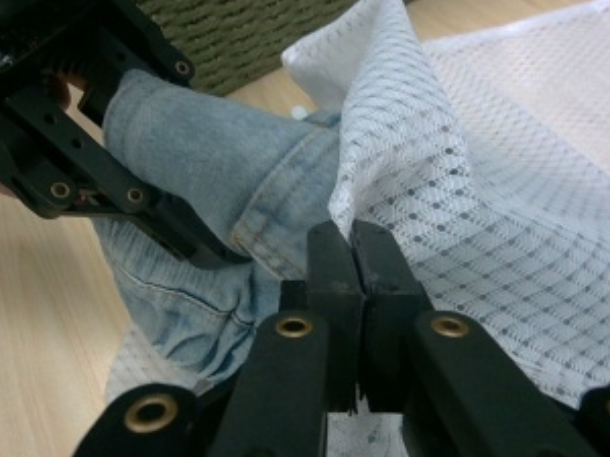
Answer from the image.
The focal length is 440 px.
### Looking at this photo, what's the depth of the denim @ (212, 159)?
0.152 meters

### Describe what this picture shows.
Two black grippers handle a piece of blue denim and a white mesh cloth on a light wooden surface, with a green woven object in the background.

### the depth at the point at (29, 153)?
0.140 meters

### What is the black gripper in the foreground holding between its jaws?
White mesh fabric

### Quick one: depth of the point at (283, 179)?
0.140 meters

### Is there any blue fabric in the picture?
Yes, blue denim

